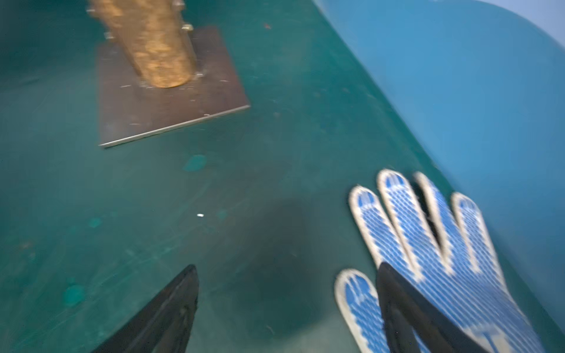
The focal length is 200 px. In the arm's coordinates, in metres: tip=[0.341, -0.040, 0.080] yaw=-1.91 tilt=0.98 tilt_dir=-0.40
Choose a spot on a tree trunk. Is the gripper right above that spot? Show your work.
Tree trunk: at (153, 45)
Spot straight below the gripper: (272, 286)
Offset right in the picture ≈ -0.123 m
Offset up in the picture ≈ 0.183 m
Picture right, in the arm's axes = (cos(yaw), sin(yaw)) = (cos(-1.91), sin(-1.91)) = (-0.333, -0.943)
Picture up, in the arm's axes = (-sin(yaw), cos(yaw)) = (0.943, -0.333)
Move = offset right · picture right + offset up · picture up = -0.123 · (-0.333, -0.943) + 0.183 · (0.943, -0.333) = (0.214, 0.055) m
Goal = tip + move = (0.341, -0.040) + (0.214, 0.055) = (0.555, 0.015) m
Length of the move = √(0.214² + 0.055²) = 0.221 m
Lined up (within 0.02 m)? 0.221 ≥ 0.02, so no
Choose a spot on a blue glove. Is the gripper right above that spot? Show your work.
Blue glove: at (427, 244)
Spot straight below the gripper: (272, 286)
Offset right in the picture ≈ 0.140 m
Offset up in the picture ≈ 0.032 m
Picture right, in the arm's axes = (cos(yaw), sin(yaw)) = (cos(-1.91), sin(-1.91)) = (-0.333, -0.943)
Picture up, in the arm's axes = (-sin(yaw), cos(yaw)) = (0.943, -0.333)
Move = offset right · picture right + offset up · picture up = 0.140 · (-0.333, -0.943) + 0.032 · (0.943, -0.333) = (-0.016, -0.143) m
Goal = tip + move = (0.341, -0.040) + (-0.016, -0.143) = (0.325, -0.183) m
Length of the move = √((-0.016)² + (-0.143)²) = 0.144 m
Lined up (within 0.02 m)? 0.144 ≥ 0.02, so no
